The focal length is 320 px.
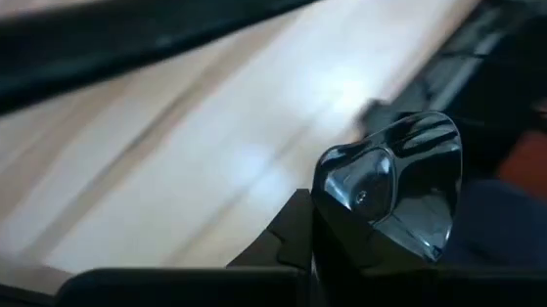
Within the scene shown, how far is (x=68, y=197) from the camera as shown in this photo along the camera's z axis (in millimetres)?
144

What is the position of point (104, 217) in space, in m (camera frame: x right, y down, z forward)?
(-0.084, 0.032, 0.159)

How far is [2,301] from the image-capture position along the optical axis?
0.459 feet

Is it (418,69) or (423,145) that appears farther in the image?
(418,69)

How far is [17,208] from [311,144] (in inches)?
6.57

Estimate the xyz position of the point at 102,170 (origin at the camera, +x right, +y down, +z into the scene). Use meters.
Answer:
(-0.079, 0.008, 0.148)

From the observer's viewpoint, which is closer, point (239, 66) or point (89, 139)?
point (89, 139)

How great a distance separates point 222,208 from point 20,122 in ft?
0.374

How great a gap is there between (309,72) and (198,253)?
13.6 cm

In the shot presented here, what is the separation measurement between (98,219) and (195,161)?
54 millimetres

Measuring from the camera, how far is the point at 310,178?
24.4cm

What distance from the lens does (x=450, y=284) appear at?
34mm

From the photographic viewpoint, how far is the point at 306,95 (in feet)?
0.671

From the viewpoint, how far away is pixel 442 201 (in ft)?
0.478

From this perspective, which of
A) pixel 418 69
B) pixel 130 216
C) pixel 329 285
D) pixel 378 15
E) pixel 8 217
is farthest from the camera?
pixel 418 69

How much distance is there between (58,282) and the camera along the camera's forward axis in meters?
0.159

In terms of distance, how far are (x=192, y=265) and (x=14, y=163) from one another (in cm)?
11.7

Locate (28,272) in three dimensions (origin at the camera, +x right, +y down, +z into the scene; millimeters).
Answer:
(-112, 55, 148)

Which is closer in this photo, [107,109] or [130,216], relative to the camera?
[107,109]

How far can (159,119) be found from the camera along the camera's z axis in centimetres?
15.4

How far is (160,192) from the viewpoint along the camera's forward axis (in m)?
0.172

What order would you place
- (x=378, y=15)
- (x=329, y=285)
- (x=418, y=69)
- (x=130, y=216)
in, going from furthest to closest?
1. (x=418, y=69)
2. (x=378, y=15)
3. (x=130, y=216)
4. (x=329, y=285)

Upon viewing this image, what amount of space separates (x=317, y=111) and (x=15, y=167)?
16.4 cm
